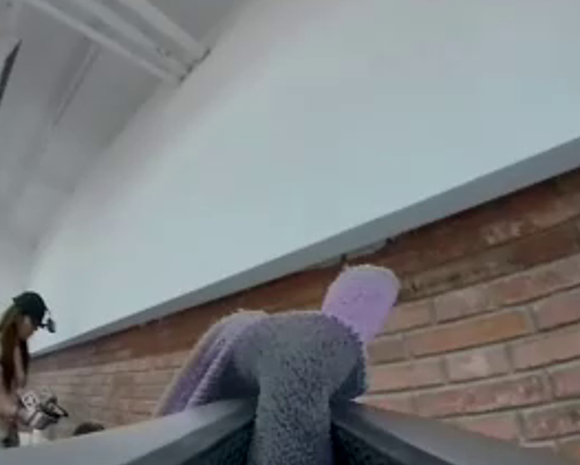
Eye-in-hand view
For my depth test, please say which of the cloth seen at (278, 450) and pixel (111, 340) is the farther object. Pixel (111, 340), it's more distant.
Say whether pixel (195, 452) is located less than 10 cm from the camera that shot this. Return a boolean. true
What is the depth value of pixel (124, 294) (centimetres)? Somewhere near 133.5 cm.
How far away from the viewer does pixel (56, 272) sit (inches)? Roughly 100.3 in from the viewpoint.
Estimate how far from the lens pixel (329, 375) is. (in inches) Roughly 3.7 in.
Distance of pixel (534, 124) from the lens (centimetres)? Its depth is about 47.9 cm.
